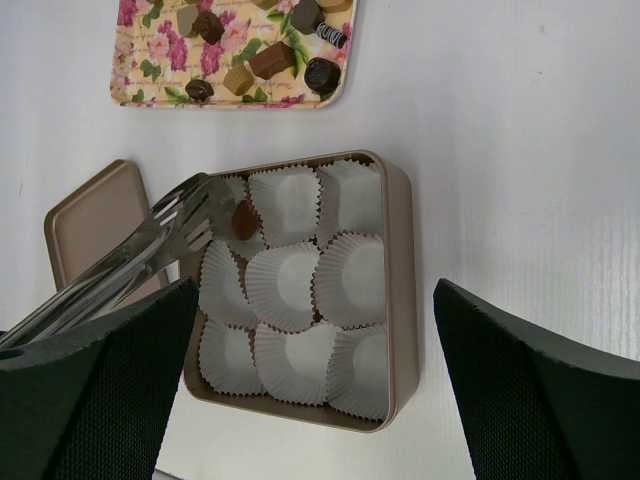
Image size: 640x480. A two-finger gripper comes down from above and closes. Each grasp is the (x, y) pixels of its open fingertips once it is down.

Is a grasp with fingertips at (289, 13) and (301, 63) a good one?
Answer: No

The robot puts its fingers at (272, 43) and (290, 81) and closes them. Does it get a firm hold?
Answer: Yes

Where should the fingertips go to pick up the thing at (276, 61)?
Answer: [[277, 36], [287, 87]]

